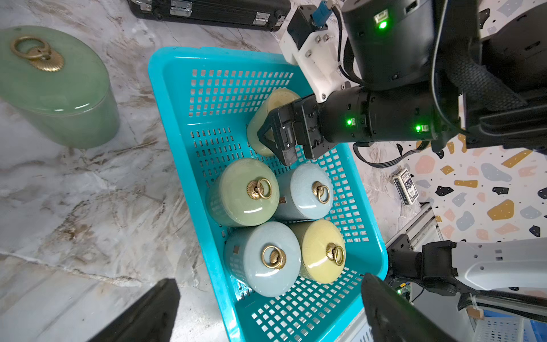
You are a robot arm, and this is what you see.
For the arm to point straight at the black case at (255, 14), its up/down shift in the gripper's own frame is 7.3 inches up.
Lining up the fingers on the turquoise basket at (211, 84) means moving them 3.1 inches to the left and 3.0 inches up.
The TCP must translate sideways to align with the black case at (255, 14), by 1.2 inches to the left.
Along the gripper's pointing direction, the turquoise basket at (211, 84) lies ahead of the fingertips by 8.5 inches.
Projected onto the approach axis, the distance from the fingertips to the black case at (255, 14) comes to 16.0 inches.
